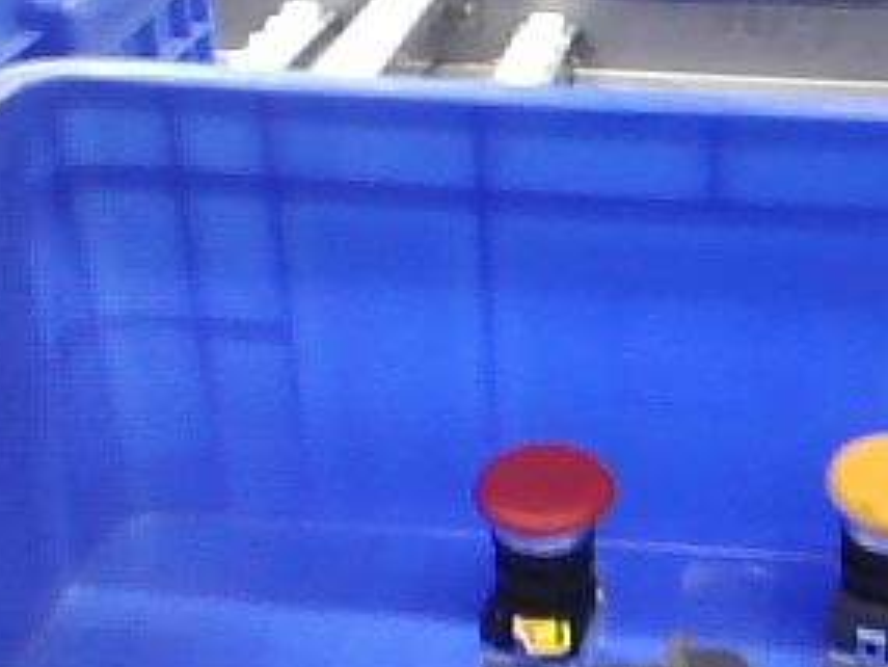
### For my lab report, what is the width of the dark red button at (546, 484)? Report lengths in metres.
Around 0.038 m, I'd say.

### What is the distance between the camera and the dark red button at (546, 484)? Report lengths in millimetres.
That's 426 mm.

